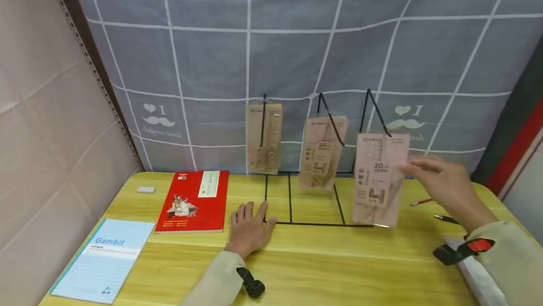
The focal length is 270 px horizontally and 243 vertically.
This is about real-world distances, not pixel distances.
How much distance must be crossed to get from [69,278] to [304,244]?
1.653ft

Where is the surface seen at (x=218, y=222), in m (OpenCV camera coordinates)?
(-0.128, 0.188, 0.640)

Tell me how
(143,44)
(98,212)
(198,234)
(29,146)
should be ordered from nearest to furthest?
(29,146)
(143,44)
(198,234)
(98,212)

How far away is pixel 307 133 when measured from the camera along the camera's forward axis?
59.3cm

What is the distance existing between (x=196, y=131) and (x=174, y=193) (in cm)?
20.4

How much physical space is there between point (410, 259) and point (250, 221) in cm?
33.7

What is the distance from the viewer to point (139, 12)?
51.5 cm

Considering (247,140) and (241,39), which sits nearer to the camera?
(241,39)

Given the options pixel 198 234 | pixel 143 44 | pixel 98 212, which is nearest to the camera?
pixel 143 44

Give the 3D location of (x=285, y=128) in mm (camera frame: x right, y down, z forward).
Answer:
(38, -75, 764)

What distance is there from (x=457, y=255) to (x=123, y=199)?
2.413 ft

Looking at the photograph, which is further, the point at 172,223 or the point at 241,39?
the point at 172,223

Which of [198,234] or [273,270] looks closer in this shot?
[273,270]

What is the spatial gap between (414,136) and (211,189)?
0.548 m

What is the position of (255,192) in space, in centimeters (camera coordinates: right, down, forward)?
(-4.5, 12.0, 72.9)

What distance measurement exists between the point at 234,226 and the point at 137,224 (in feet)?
0.824

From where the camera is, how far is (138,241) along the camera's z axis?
594mm

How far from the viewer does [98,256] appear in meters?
0.558

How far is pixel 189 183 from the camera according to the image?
0.759 meters

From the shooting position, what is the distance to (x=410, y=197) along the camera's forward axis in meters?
0.726

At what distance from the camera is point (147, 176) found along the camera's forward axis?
80.5cm

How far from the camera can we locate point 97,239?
594 millimetres

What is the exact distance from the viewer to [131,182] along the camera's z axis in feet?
2.568
